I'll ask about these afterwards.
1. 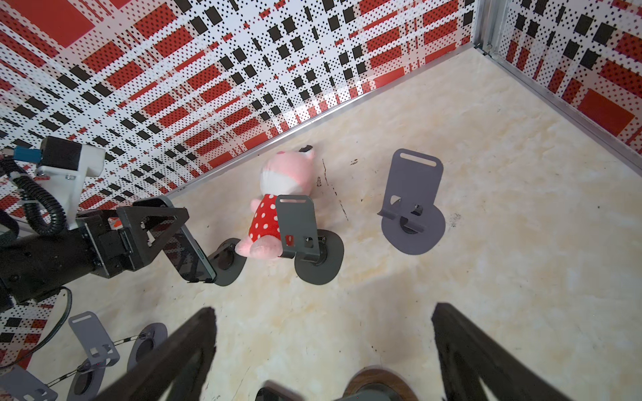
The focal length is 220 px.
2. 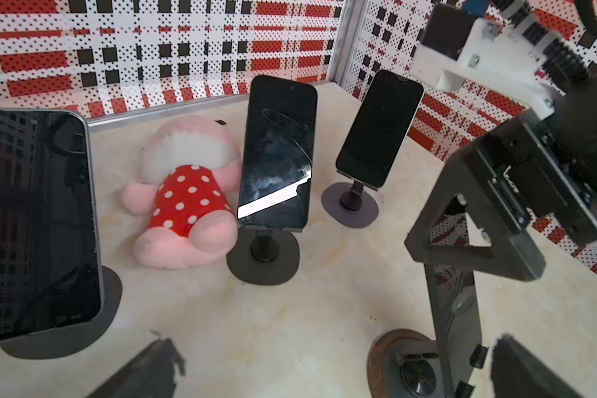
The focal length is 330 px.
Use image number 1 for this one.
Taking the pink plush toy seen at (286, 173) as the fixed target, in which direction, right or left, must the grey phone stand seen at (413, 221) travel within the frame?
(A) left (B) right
(A)
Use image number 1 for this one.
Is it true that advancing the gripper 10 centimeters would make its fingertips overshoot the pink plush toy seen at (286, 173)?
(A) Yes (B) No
(B)
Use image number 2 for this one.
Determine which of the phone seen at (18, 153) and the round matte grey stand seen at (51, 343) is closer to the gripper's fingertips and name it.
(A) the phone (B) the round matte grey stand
(A)
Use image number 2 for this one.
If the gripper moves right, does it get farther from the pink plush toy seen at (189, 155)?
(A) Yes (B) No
(A)
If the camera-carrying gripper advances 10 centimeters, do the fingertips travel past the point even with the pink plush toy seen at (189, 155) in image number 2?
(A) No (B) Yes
(A)
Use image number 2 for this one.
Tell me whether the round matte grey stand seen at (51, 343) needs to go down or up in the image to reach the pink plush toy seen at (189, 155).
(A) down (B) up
(B)
